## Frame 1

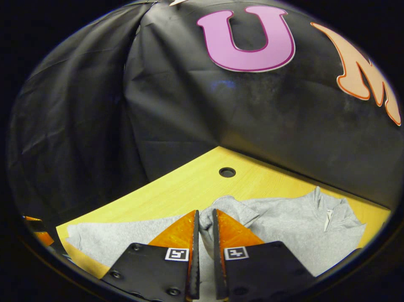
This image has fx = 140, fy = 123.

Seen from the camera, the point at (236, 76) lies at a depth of 29.8 cm.
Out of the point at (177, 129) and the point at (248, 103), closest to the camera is the point at (248, 103).
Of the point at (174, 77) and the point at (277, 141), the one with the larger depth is the point at (174, 77).
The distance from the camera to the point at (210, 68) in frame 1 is 32.9 cm.
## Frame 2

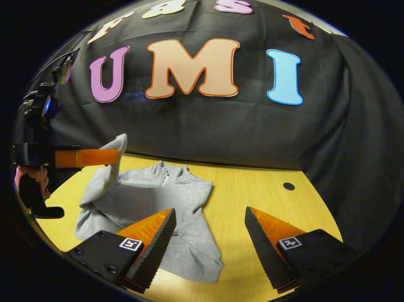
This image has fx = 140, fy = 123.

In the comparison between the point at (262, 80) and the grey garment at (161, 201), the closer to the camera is the grey garment at (161, 201).
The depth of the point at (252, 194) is 42.3 cm.
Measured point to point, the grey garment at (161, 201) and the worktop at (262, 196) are 33.3 cm apart.
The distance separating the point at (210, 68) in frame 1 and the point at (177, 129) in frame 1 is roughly 29.6 cm.
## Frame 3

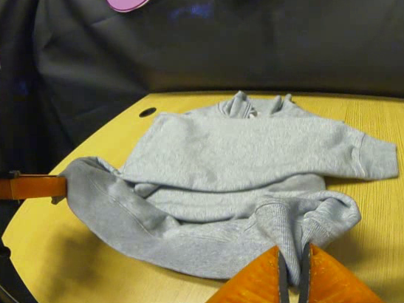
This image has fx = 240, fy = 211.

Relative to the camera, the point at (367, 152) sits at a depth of 27.0 cm.
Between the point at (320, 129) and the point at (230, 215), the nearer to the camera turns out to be the point at (230, 215).
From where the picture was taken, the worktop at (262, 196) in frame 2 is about 40.6 cm away.
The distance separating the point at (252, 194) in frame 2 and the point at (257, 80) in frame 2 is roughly 48.6 cm.
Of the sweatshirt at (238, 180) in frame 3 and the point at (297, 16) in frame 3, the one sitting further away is the point at (297, 16) in frame 3.
